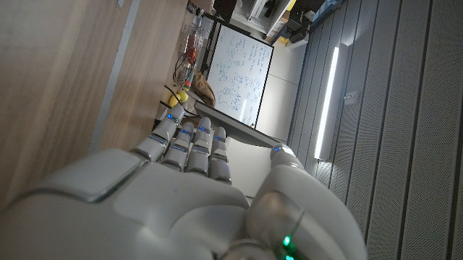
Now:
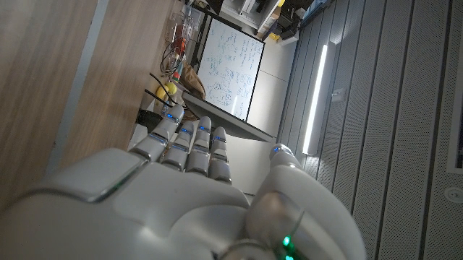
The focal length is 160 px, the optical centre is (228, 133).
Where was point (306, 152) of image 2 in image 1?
[318, 157]
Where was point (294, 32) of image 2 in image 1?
[303, 35]
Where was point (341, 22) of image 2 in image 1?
[353, 23]
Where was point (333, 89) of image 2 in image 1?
[345, 92]
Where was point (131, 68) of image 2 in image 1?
[149, 83]
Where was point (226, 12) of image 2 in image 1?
[235, 18]
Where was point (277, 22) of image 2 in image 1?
[286, 26]
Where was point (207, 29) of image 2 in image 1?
[216, 35]
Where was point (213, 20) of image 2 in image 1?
[222, 27]
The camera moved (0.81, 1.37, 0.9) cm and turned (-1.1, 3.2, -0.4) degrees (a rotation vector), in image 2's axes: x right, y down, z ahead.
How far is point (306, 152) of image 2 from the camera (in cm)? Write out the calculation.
Same point in image 1: (318, 157)
Lens distortion: small
Without the rotation = (318, 157) rotated by (1.1, -3.2, 0.4) degrees = (306, 154)
Parallax in y = 154 - 152 = 2 px, too small to triangulate
Depth ≈ 178.3 cm
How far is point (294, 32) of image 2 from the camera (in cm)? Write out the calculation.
Same point in image 1: (303, 35)
Lens distortion: small, but non-square pixels can throw off triangulation
Depth ≈ 238.2 cm
